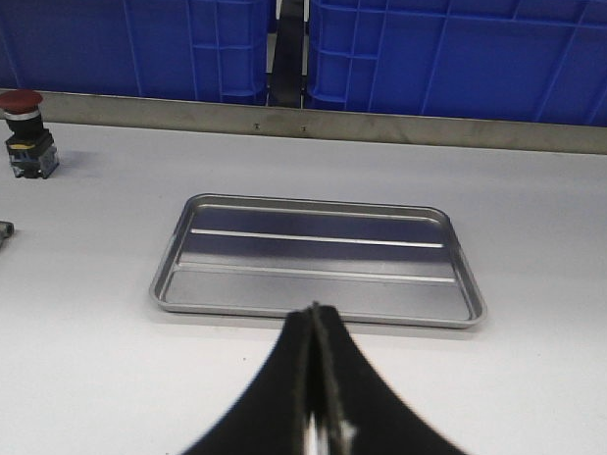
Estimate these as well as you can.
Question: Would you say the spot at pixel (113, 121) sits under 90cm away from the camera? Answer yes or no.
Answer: Yes

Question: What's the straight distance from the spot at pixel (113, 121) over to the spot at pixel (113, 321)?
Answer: Around 32.7cm

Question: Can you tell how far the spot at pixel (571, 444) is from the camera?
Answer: Around 27.6cm

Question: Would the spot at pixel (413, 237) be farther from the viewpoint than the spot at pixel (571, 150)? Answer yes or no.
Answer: No

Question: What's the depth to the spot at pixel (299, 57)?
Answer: Around 67.2cm

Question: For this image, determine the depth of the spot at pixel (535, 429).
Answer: Around 28.2cm

